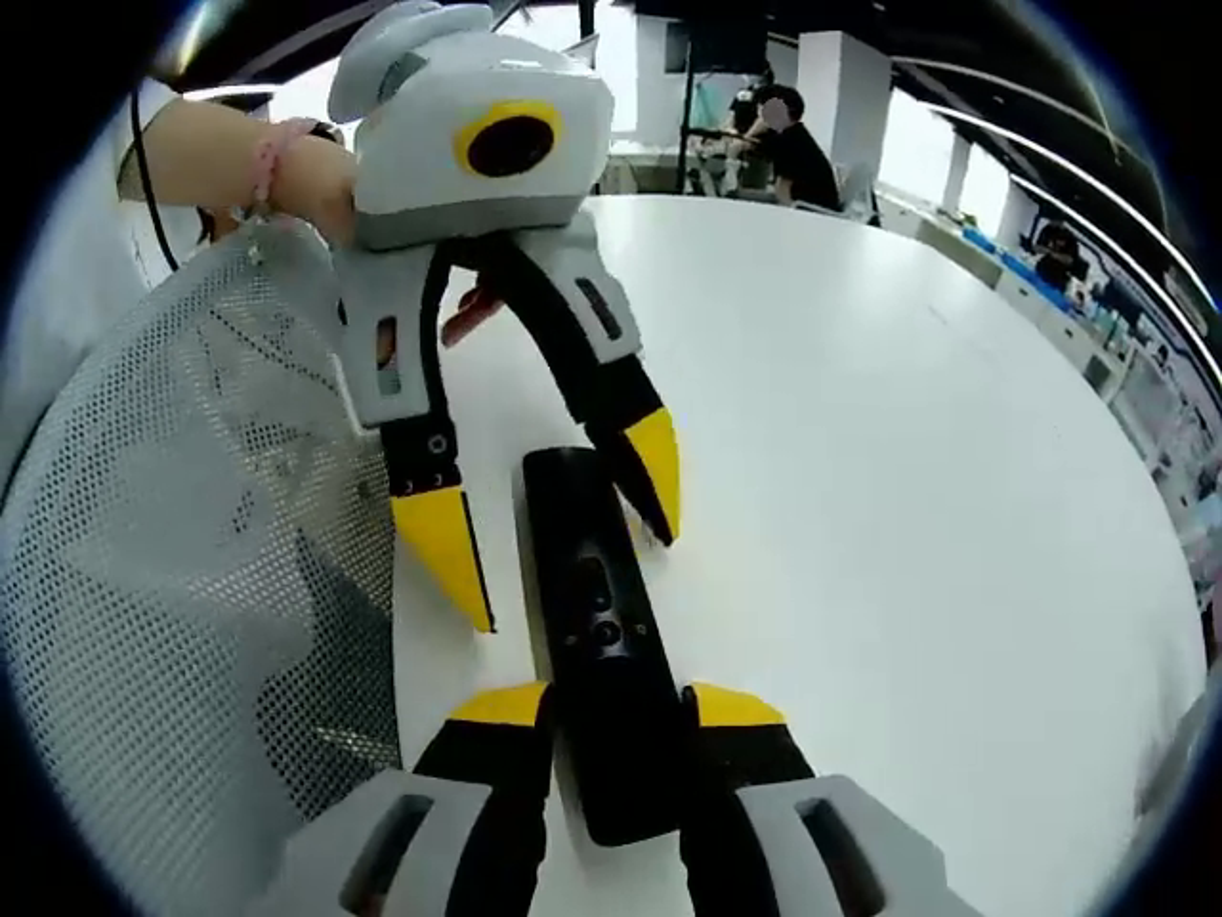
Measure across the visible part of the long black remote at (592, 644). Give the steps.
Actual size ≈ 3.7 cm
Edges: (550, 655), (658, 628)
Size in pixels = √((658 - 550)² + (655 - 628)²) = 111 px
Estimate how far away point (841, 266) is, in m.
0.41
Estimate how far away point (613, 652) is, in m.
0.12
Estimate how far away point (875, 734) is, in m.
0.11
